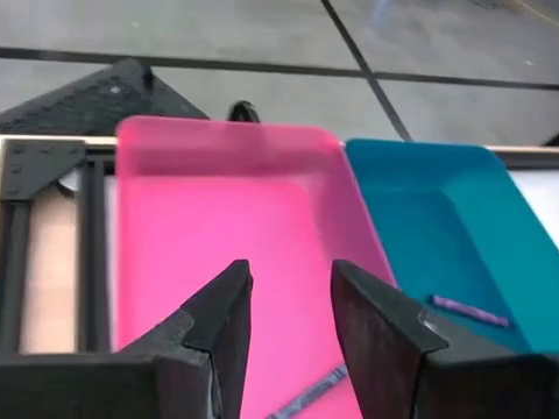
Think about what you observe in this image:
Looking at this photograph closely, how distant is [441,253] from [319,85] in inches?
67.99

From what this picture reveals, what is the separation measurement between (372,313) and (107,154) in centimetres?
30.0

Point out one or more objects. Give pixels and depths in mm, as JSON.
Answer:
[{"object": "blue tray", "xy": [439, 210], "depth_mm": 435}, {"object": "pink tray", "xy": [218, 221], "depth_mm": 328}]

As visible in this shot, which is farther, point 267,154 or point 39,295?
point 267,154

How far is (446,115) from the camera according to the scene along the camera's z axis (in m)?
2.12

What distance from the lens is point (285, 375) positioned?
0.27 metres

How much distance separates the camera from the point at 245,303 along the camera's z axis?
0.09 meters

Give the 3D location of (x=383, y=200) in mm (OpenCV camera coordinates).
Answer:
(111, -9, 414)

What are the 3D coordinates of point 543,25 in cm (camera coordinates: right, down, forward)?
(241.9, -169.8, 362.4)

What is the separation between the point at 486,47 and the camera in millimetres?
2944

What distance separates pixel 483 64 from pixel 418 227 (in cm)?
284.2

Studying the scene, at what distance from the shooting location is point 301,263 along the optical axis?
332 mm

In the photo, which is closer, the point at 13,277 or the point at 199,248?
the point at 13,277

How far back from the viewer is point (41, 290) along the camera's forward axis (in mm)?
242

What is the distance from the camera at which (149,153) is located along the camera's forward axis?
0.991 ft

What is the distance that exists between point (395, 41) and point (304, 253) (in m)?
2.58

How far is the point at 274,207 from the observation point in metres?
0.36

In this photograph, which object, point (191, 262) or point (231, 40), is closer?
point (191, 262)
